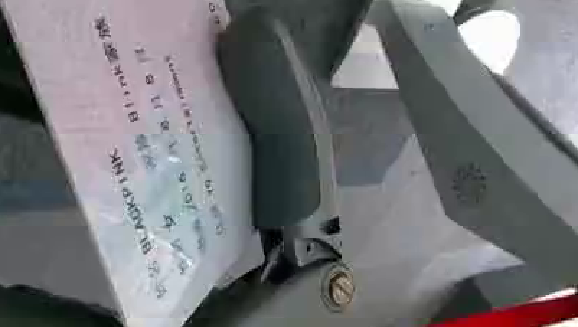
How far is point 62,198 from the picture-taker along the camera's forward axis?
5.232 ft

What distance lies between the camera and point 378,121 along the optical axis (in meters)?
1.95

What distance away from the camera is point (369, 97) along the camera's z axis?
1.84 meters

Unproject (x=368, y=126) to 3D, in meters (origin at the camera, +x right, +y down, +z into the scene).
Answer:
(0.246, -0.115, 1.944)

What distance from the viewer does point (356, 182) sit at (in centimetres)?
212.7

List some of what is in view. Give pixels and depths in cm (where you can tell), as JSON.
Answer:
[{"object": "card", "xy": [117, 81]}, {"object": "sensor", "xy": [536, 195], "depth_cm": 120.2}]

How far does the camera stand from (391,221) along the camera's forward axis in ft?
7.98

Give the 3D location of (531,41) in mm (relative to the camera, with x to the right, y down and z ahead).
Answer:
(795, -401, 2046)

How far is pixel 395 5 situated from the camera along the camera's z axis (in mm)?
1566

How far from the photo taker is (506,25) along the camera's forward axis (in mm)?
1907

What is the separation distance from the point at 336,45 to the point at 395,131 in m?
0.51

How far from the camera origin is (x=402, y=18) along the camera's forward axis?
60.75 inches
